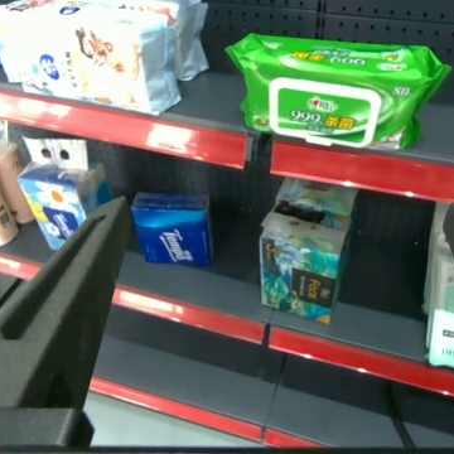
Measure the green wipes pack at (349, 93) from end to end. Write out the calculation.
Physical size ≈ 18.5 cm
Edge pixels: (247, 86), (427, 100)
Apparent size = sqrt((427 - 247)^2 + (100 - 86)^2) = 181 px
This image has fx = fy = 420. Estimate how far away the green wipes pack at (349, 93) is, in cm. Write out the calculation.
Depth = focal length * physical size / apparent size = 420 * 18.5 / 181 = 42.9 cm
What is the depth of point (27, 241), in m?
0.939
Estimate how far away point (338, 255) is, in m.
0.634
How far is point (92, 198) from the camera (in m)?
0.791
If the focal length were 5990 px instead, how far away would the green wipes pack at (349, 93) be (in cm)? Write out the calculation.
Depth = focal length * physical size / apparent size = 5990 * 18.5 / 181 = 612.2 cm
